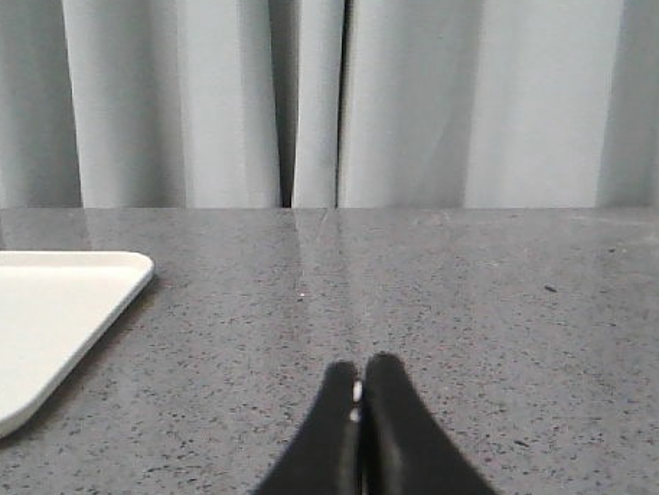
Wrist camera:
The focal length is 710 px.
Measure the surface at (279,298) to the surface at (303,334), straight line.
Answer: About 5.6 cm.
Which is farther away in this picture, the surface at (303,334) or the surface at (338,159)?
Answer: The surface at (338,159).
Compare the surface at (281,341) with the surface at (387,140): which one is closer to the camera?
Answer: The surface at (281,341).
how far is the surface at (610,72) from the surface at (281,341) in real life
Answer: About 38.2 cm.
